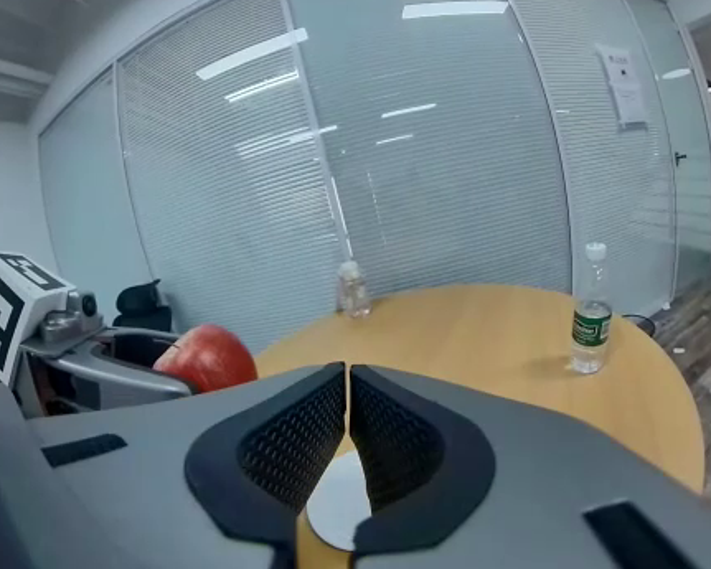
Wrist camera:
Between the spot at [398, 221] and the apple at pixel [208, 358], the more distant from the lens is the spot at [398, 221].
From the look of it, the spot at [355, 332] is 29.3 inches from the camera.
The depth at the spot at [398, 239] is 39.0 inches.
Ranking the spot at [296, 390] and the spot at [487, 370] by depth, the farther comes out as the spot at [487, 370].
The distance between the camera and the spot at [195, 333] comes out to 6.4 inches.
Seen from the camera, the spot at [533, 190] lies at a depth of 35.3 inches.
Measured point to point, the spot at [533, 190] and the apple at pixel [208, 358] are 48.4 inches apart.
